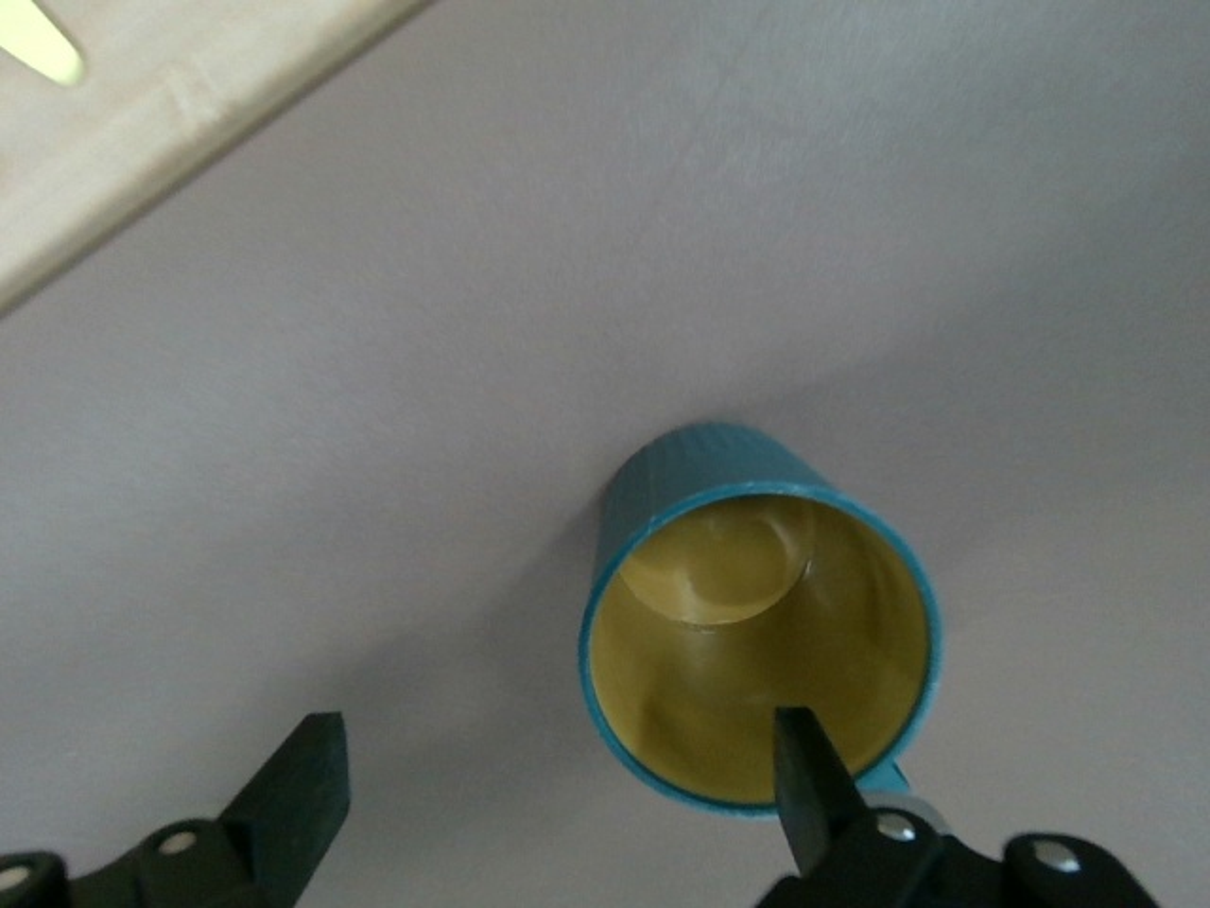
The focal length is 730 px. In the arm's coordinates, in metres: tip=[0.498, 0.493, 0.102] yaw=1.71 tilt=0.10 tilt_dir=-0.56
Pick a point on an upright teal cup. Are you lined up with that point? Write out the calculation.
Upright teal cup: at (757, 636)
Where the gripper would land: (594, 573)
Gap right in the image ~ 0.055 m
Gap up in the image ~ -0.017 m
Image right, in the arm's axes = (cos(yaw), sin(yaw)) = (cos(1.71), sin(1.71)) = (-0.139, 0.990)
Image up, in the arm's axes = (-sin(yaw), cos(yaw)) = (-0.990, -0.139)
Move = gap right * image right + gap up * image up = 0.055 * (-0.139, 0.990) + (-0.017) * (-0.990, -0.139) = (0.009, 0.057) m
New position = tip + move = (0.498, 0.493) + (0.009, 0.057) = (0.507, 0.550) m
Distance to move = sqrt(0.009**2 + 0.057**2) = 0.058 m
Lined up (within 0.02 m)? 0.058 >= 0.02, so no
